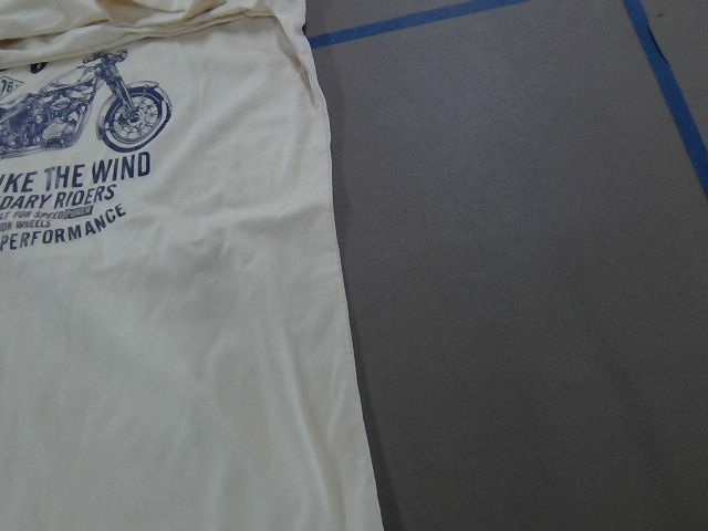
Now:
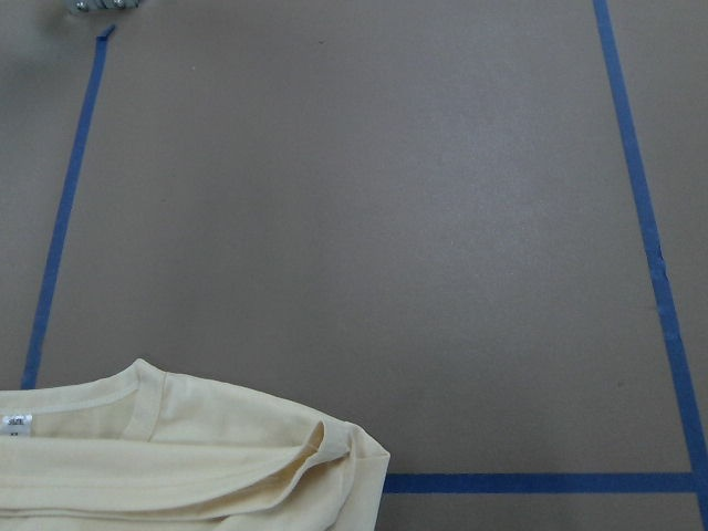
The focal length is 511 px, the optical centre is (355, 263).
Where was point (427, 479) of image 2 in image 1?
[390, 22]
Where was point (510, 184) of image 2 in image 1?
out of view
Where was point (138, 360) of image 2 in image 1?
out of view
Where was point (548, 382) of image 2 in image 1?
out of view
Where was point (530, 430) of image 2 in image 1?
out of view
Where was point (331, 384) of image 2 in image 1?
out of view
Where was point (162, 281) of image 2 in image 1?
out of view
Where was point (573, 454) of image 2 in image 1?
out of view
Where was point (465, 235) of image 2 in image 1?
out of view
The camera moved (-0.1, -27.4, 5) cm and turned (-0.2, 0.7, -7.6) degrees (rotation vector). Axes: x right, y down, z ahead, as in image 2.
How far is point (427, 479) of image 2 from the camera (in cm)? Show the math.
Match in image 1: (390, 22)
Lens distortion: small
Without the rotation = (390, 22) rotated by (0.2, -0.7, 7.6) degrees = (415, 26)
Parallax in y = 26 − 479 = -453 px
Pixels from centre = 26 − 263 = -237 px
Depth = (focal length × move down − pixels from centre × move ahead) / parallax = (511 × (-27.4) − (-237) × 5) / (-453) = (-14001.4 − (-1185)) / (-453) = -12816.4 / (-453) = 28.3 cm
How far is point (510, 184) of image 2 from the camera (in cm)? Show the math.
Match in image 1: out of view, so can't triangulate
Depth ≈ 34.3 cm
